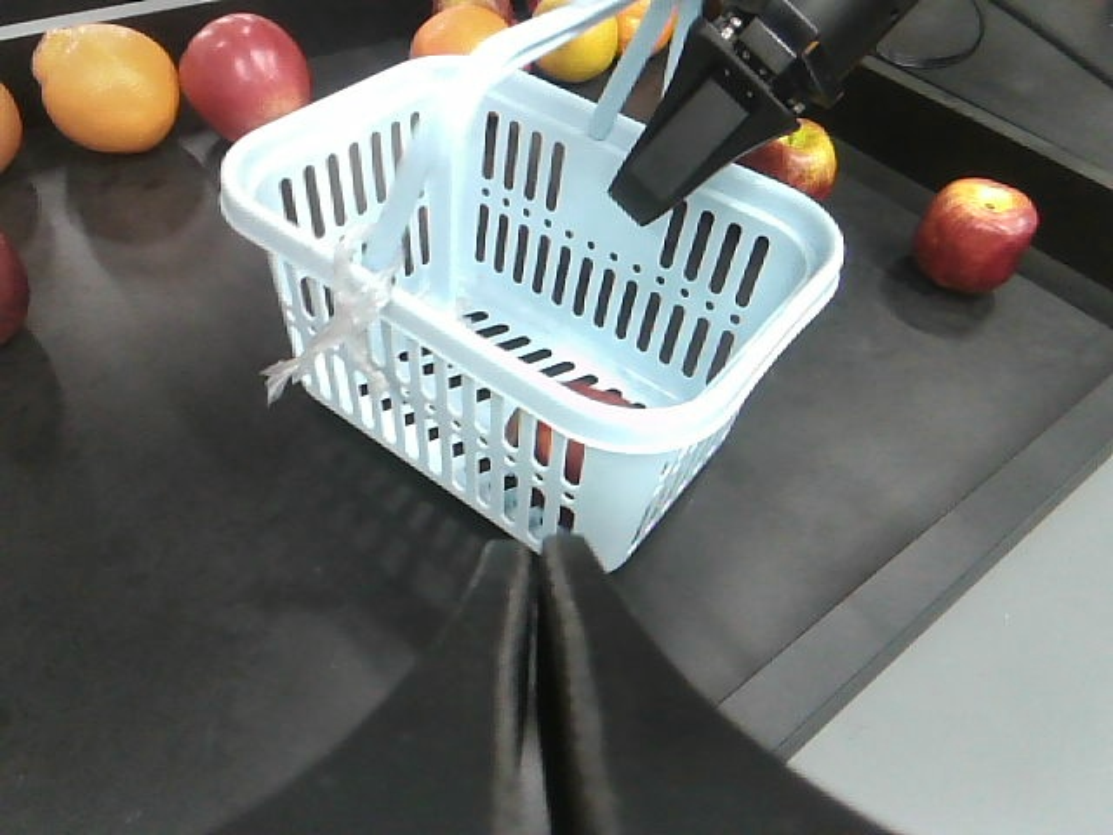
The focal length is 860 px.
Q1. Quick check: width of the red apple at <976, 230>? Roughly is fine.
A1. approximately 69 mm

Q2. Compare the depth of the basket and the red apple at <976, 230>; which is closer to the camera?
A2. the basket

